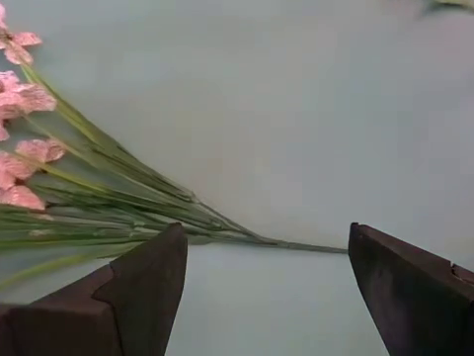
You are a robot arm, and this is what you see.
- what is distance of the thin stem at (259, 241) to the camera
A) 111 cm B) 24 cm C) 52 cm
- B)
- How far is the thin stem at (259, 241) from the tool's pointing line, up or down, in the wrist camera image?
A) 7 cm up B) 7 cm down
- B)
